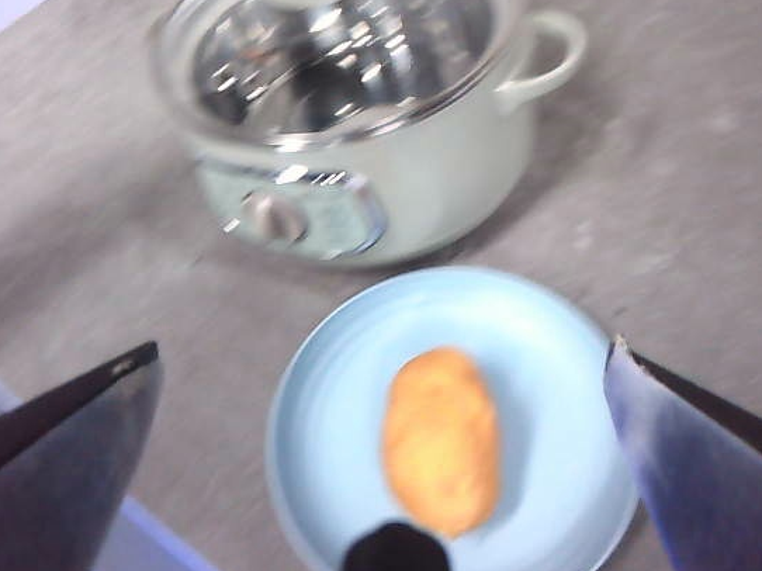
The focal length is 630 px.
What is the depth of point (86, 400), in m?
0.100
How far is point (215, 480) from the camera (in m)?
0.376
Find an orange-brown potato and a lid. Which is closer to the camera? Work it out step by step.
Orange-brown potato: pixel (439, 435), depth: about 30.5 cm
Lid: pixel (339, 31), depth: about 49.5 cm
Depths: 30.5 < 49.5
Closer: orange-brown potato
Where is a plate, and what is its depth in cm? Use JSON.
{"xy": [567, 502], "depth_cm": 32.9}
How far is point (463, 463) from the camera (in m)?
0.300
